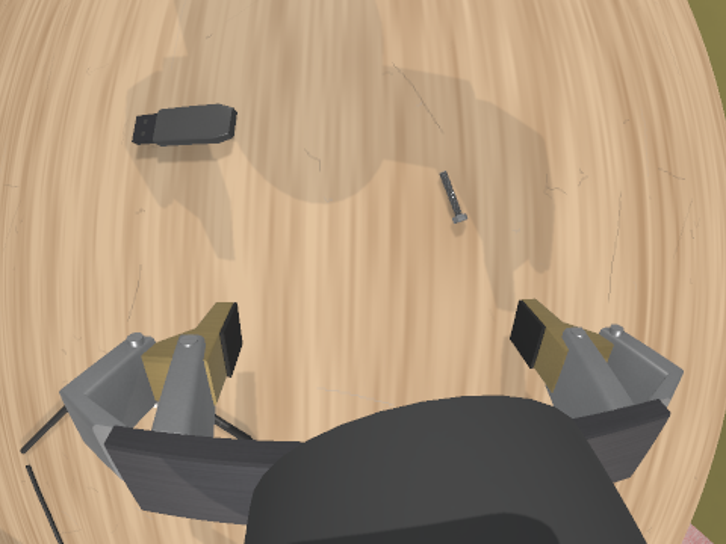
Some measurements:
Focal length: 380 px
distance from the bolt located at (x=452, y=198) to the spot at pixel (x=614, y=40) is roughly 11.6 cm
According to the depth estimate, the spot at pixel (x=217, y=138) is 12.9 cm from the camera.
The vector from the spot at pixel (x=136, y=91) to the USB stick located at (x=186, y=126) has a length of 4.3 cm.
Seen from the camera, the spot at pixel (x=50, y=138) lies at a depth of 14.0 cm.
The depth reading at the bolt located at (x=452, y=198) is 12.7 cm.
